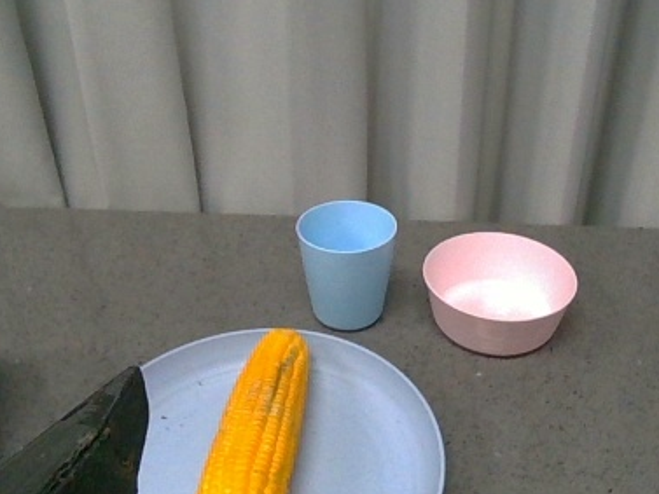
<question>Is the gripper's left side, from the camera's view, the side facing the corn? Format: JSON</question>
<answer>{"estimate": "yes"}</answer>
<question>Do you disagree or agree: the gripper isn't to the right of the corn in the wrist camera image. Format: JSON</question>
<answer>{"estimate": "disagree"}</answer>
